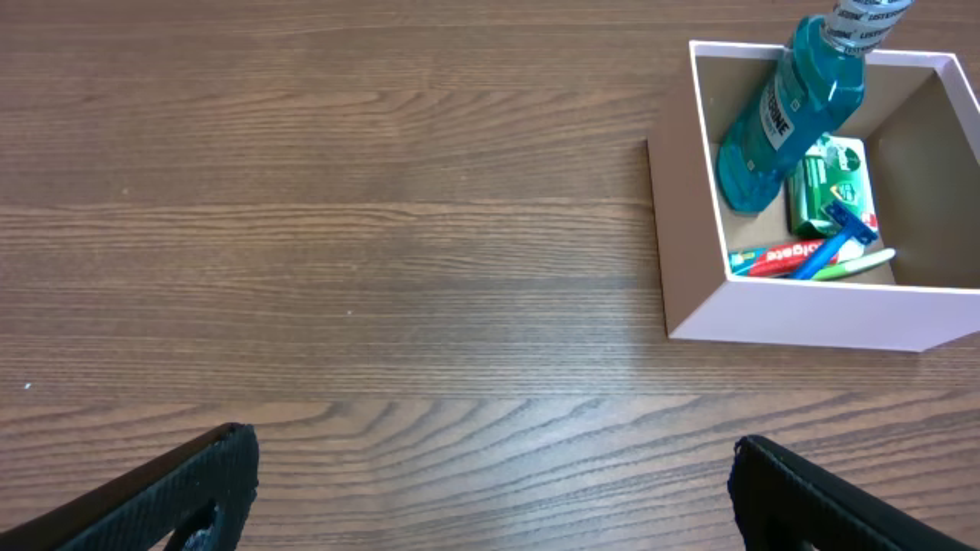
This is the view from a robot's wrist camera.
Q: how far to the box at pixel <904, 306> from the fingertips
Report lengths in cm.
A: 30.3
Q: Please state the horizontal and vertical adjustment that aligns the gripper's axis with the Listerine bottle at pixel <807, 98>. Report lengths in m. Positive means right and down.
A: (0.194, -0.037)
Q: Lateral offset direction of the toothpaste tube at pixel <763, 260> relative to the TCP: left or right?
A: right
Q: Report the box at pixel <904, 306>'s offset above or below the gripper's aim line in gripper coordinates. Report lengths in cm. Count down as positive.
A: 6.8
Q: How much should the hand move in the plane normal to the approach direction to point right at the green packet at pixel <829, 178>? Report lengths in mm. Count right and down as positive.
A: (264, 28)
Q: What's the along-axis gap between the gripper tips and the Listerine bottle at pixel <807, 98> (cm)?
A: 25.0
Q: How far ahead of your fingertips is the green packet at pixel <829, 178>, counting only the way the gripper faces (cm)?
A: 31.0
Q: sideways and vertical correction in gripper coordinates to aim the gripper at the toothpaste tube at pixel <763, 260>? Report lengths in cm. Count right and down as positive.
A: (20.1, 7.9)
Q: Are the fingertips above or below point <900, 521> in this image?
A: above
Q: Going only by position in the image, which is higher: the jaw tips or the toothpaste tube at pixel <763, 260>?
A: the toothpaste tube at pixel <763, 260>
